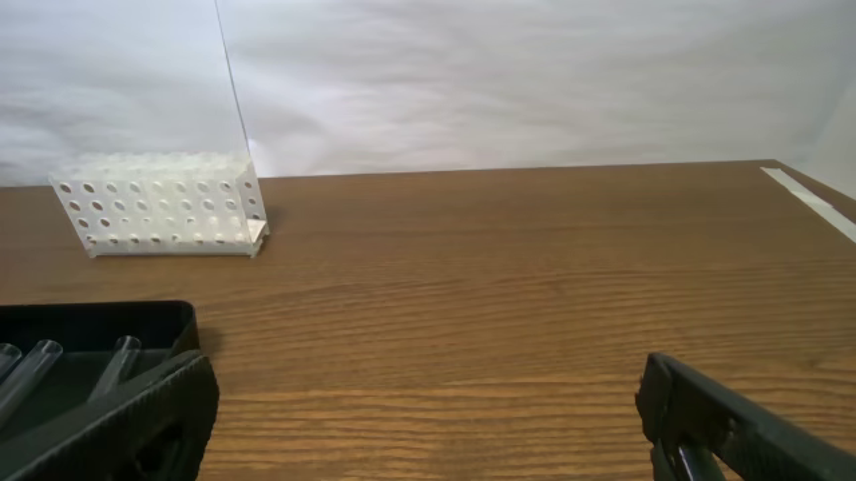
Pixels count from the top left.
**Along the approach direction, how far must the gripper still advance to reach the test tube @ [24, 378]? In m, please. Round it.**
0.11 m

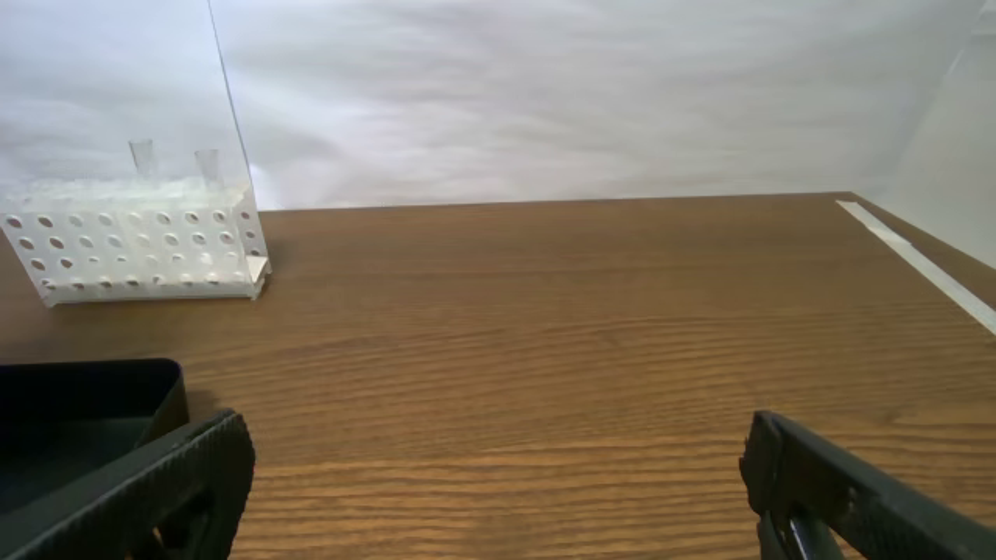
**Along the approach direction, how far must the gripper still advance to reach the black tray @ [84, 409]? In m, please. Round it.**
0.13 m

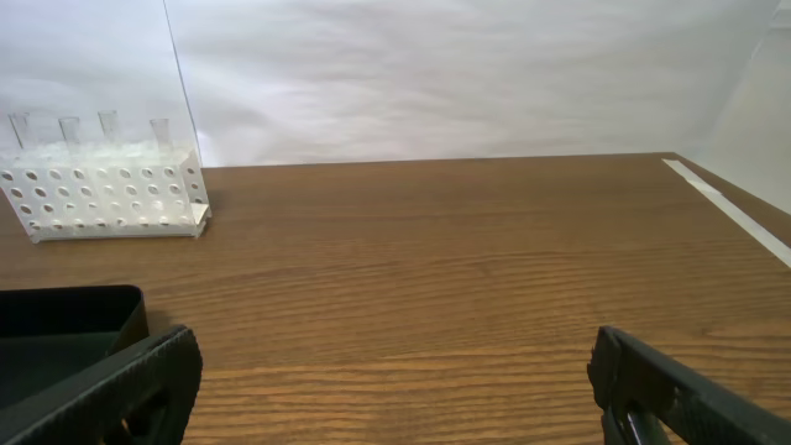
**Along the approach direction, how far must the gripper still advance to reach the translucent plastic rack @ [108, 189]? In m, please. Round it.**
0.27 m

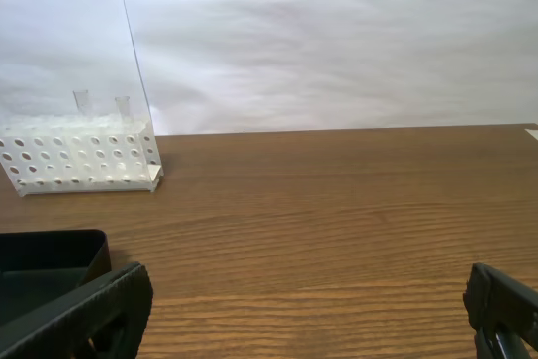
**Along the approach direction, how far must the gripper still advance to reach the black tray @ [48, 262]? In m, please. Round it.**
0.13 m

